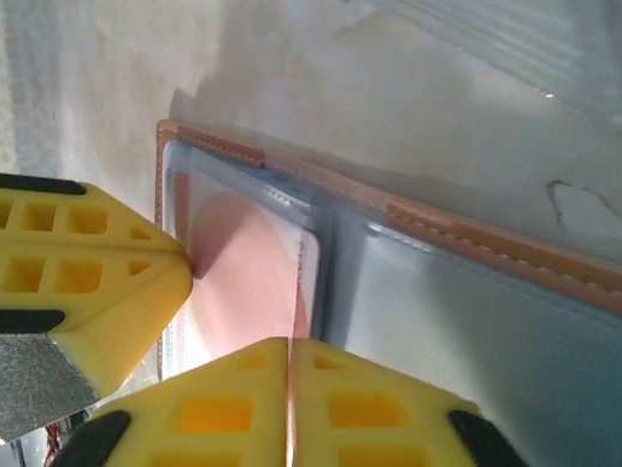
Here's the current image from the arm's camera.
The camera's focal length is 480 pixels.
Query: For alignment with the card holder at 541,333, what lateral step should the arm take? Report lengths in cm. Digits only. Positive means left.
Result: -3.8
